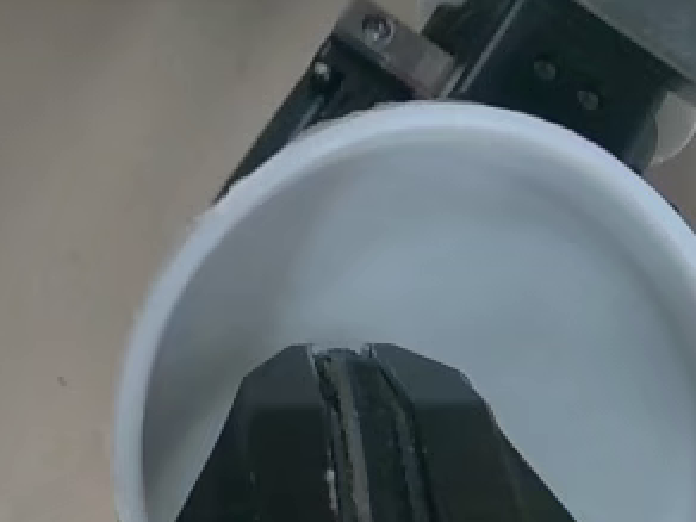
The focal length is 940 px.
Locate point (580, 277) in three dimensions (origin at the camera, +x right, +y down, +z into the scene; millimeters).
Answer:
(23, 2, 98)

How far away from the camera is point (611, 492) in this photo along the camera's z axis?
99mm

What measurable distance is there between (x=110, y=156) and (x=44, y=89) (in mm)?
25

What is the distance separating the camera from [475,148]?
0.09 m

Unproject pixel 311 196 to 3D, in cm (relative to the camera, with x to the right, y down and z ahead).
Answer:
(-0.4, -0.6, 9.4)

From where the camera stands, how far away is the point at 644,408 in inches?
3.85

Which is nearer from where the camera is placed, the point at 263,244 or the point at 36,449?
the point at 263,244

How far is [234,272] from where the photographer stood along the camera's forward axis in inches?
3.70

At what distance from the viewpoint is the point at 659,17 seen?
0.13 metres

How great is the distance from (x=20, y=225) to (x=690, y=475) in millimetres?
182

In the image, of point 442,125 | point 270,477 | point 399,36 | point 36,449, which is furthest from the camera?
point 36,449

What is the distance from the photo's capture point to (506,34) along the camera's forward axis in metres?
0.16

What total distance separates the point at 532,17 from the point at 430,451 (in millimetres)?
109

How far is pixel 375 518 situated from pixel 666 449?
0.04 meters

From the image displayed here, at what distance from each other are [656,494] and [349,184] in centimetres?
4.5

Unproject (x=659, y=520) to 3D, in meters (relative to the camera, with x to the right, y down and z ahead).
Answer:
(0.031, 0.026, 0.097)

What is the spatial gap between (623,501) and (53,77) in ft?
0.63

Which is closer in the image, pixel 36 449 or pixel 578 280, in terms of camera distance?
pixel 578 280

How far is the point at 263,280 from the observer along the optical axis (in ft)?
0.32

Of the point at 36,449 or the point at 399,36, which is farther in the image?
the point at 36,449

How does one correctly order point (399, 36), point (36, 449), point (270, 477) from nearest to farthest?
point (270, 477) < point (399, 36) < point (36, 449)

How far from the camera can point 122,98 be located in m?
0.24

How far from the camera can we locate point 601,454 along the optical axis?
0.10 metres
